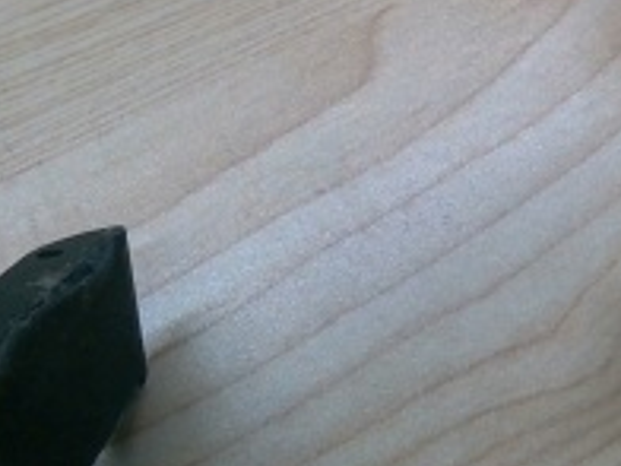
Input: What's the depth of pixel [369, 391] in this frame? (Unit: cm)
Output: Somewhere near 9.6 centimetres.
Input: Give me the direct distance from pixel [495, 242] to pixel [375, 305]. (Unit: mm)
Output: About 22 millimetres, straight-line.
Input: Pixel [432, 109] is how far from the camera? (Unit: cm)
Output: Roughly 11.8 centimetres from the viewpoint.
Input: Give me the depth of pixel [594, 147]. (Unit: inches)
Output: The depth is 4.4 inches.
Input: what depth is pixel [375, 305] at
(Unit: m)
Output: Its depth is about 0.102 metres.
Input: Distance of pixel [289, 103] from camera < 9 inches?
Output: Yes
